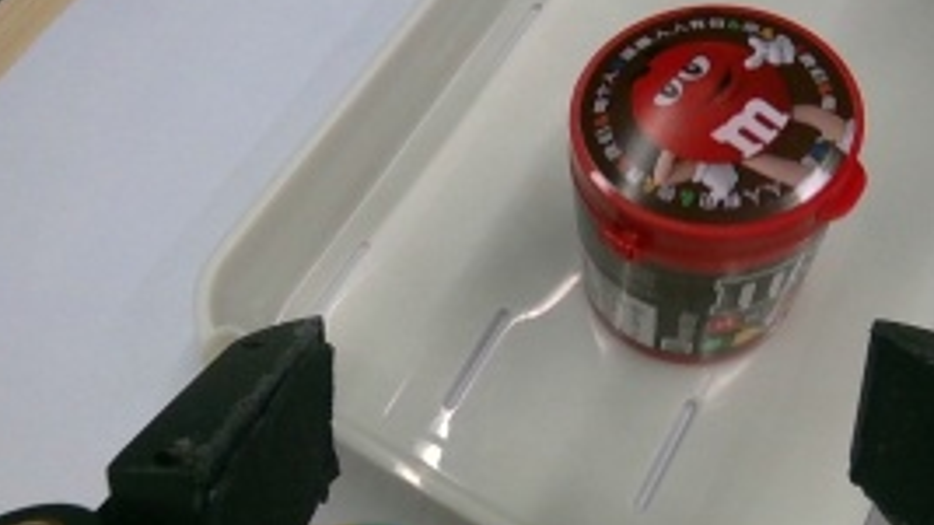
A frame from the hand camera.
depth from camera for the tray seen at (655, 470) 217 mm.
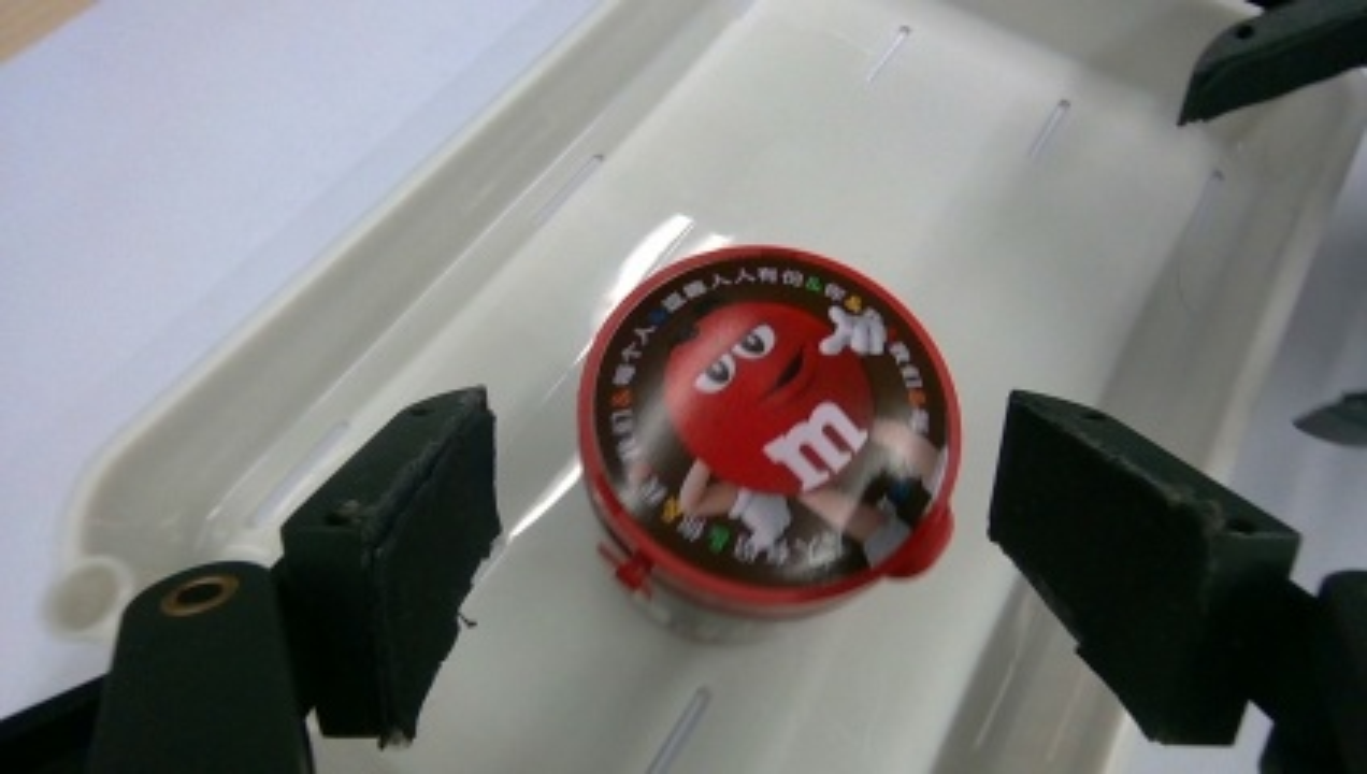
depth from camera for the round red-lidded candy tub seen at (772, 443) 113 mm.
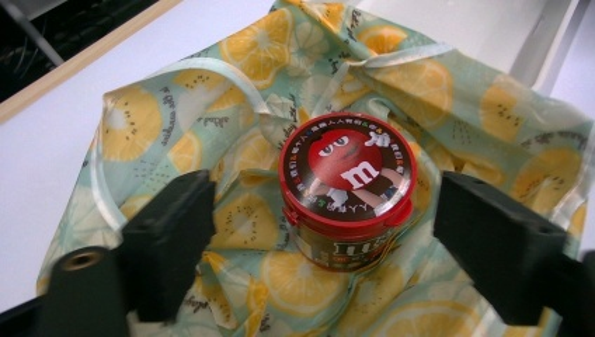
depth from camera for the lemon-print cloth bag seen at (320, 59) 212 mm.
